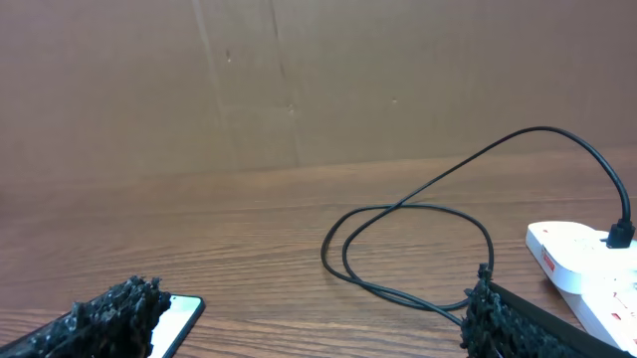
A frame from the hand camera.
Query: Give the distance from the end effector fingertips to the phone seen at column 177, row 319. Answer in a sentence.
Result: The gap is 29.0 cm.
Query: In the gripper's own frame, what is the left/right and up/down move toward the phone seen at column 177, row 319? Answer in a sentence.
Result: The gripper should go 14.1 cm to the left and 19.5 cm down.
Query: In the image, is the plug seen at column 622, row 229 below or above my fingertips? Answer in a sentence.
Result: In the image, the plug seen at column 622, row 229 is above the fingertips.
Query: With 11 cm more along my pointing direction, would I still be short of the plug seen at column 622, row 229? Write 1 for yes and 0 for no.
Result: 1
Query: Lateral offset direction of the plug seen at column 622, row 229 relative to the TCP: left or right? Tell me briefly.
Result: Right, judging by the image.
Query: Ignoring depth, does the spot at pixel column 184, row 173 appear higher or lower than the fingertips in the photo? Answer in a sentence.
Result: The spot at pixel column 184, row 173 is higher in the photo.
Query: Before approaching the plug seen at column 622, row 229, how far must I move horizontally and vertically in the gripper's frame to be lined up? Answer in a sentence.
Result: To line the gripper up with the plug seen at column 622, row 229 in its own frame, it should move 24.0 cm to the right and 7.0 cm down.
